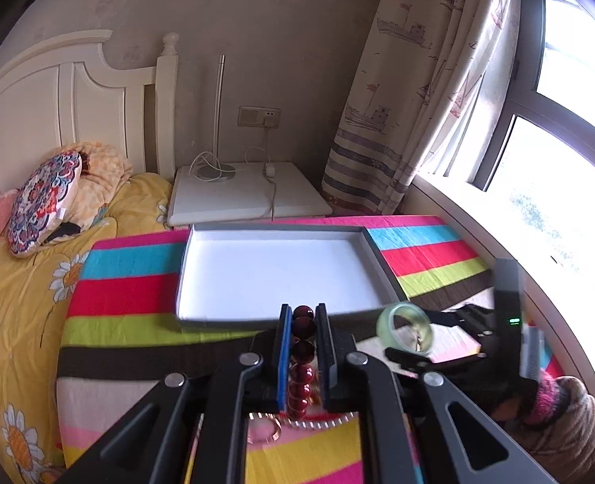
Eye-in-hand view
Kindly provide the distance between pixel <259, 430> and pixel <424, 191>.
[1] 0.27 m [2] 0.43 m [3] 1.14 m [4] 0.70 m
4
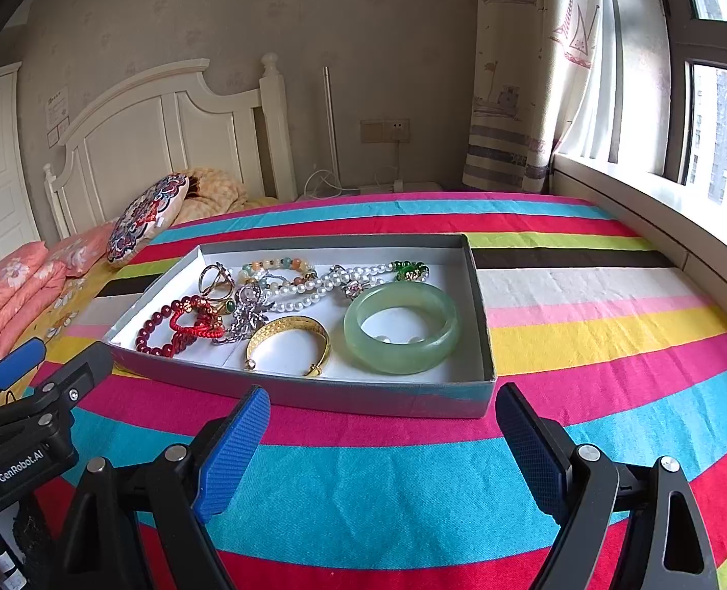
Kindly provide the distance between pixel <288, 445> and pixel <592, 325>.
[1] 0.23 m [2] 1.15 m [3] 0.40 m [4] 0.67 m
1
